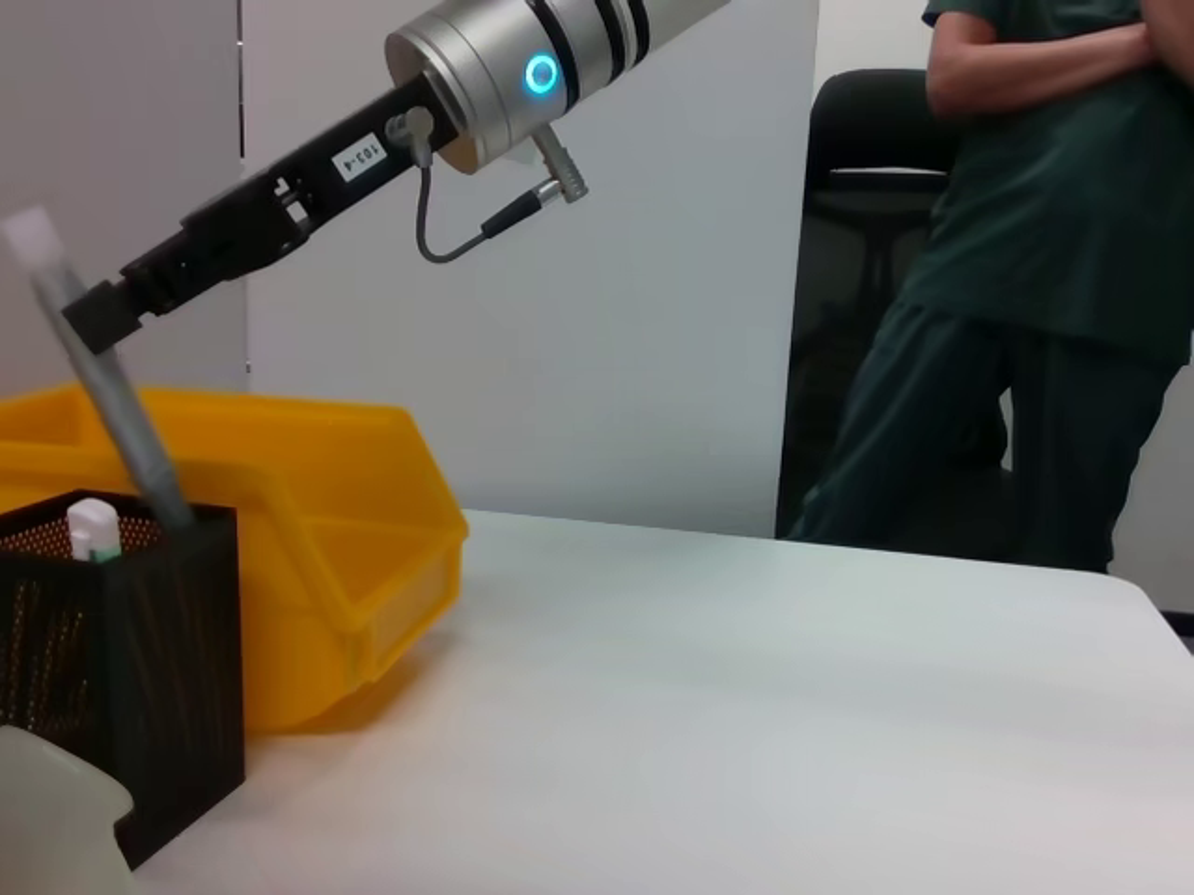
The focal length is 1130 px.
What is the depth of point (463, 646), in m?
0.581
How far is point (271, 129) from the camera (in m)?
0.804
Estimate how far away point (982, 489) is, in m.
2.163
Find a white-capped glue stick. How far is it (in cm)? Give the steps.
Position in the image: (90, 526)
Edges: (94, 498), (94, 560)
Size in the image = 560 - 498 = 62 px
True size ~ 1.9 cm
Distance from the camera = focal length * true size / size in the image = 1130 * 1.9 / 62 = 34.6 cm
